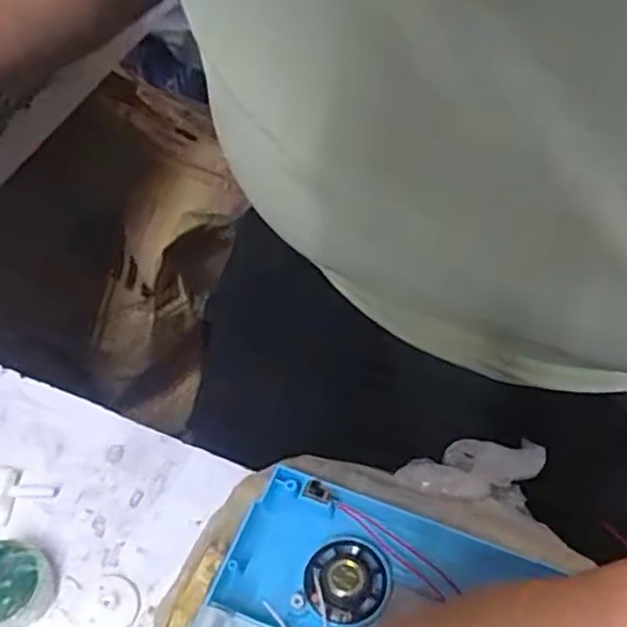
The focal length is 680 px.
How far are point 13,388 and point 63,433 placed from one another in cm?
3.9

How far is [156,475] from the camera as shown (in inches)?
11.67

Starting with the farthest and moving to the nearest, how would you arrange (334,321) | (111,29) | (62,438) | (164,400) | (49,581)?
(164,400) → (111,29) → (334,321) → (62,438) → (49,581)

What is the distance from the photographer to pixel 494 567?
223 millimetres

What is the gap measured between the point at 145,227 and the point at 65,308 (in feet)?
0.354

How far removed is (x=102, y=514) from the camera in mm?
286

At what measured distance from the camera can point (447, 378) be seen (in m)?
0.375

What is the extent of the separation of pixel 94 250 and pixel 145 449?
410mm

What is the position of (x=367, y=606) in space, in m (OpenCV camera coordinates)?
(0.019, 0.101, 0.225)

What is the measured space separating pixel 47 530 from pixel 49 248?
38.5 cm

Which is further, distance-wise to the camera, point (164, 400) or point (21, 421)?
point (164, 400)

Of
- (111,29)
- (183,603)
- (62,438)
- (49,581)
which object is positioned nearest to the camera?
(183,603)

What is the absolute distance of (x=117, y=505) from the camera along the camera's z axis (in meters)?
0.288

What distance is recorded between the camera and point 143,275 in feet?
2.216

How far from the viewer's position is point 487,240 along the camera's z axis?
24.0cm

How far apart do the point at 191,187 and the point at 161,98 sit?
0.202 meters

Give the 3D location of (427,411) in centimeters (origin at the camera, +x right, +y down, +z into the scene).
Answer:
(6.3, 5.5, 37.2)

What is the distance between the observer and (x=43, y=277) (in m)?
0.617

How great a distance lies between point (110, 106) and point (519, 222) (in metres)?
0.512

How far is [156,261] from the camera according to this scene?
67.0 cm

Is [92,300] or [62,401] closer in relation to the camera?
[62,401]

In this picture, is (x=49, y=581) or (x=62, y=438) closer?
(x=49, y=581)

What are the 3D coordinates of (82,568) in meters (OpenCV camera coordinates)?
(-0.095, 0.105, 0.272)
